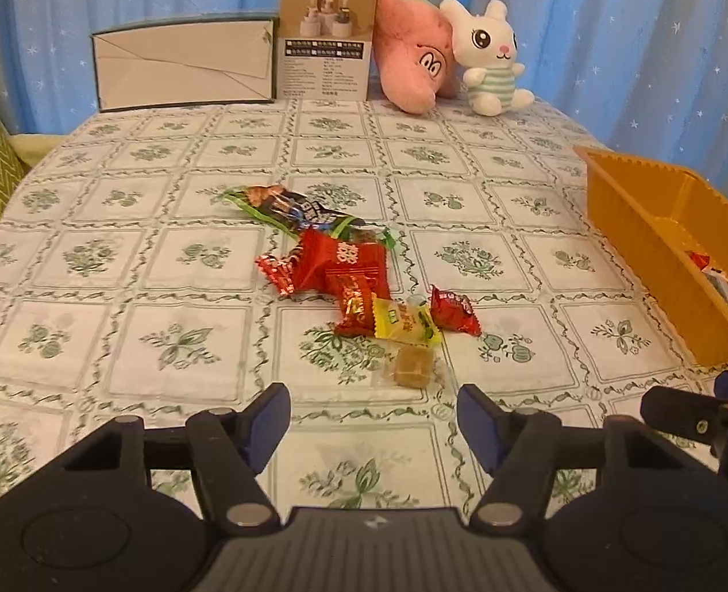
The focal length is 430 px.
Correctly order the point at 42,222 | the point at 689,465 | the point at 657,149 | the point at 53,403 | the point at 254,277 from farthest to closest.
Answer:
1. the point at 657,149
2. the point at 42,222
3. the point at 254,277
4. the point at 53,403
5. the point at 689,465

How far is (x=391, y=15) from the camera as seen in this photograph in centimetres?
51.4

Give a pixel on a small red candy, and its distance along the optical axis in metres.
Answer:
(455, 310), 0.259 metres

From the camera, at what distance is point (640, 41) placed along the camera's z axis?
0.66m

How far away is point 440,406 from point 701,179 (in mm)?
454

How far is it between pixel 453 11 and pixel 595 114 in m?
0.49

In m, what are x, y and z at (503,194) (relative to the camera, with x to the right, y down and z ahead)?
(0.140, -0.102, 0.409)

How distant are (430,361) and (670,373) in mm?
186

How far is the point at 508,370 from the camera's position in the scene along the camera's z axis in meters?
0.25

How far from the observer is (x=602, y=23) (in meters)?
0.66

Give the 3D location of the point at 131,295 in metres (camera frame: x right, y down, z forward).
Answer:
(-0.160, 0.000, 0.264)

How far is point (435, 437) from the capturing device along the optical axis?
0.21 metres

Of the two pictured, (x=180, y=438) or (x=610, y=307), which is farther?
(x=610, y=307)

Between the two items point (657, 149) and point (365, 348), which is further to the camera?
point (657, 149)

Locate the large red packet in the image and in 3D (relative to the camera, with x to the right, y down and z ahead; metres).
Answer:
[349, 264], at (-0.009, -0.020, 0.269)

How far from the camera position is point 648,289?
0.32 metres

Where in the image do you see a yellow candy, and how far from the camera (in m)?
(407, 321), 0.251 m

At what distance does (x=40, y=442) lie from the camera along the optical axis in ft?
0.58

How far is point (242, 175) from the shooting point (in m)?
0.39

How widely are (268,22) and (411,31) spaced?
0.20m

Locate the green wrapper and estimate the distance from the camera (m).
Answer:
(295, 209), 0.321 m
